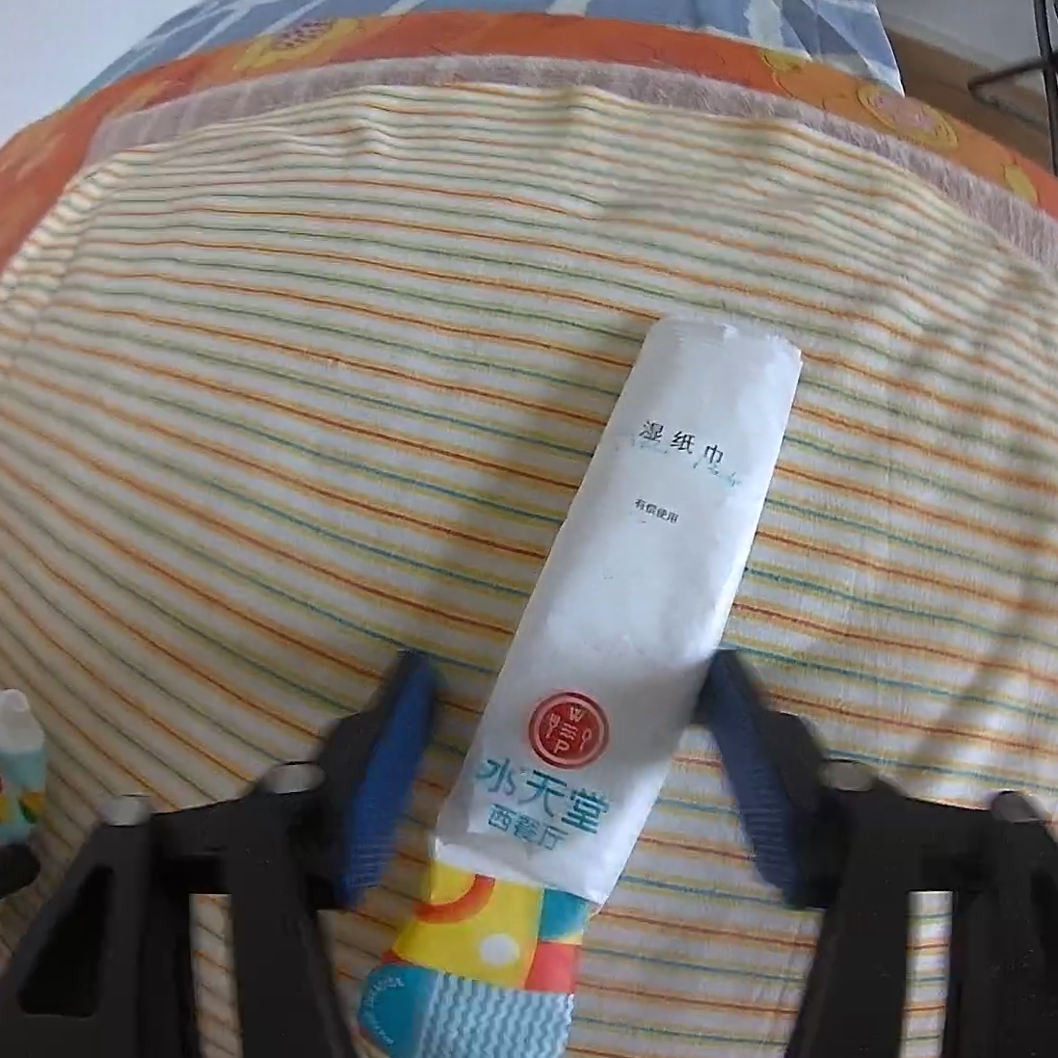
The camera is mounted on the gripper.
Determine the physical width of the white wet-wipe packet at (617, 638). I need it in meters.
0.039 m
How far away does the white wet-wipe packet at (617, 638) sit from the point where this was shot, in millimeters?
113 mm
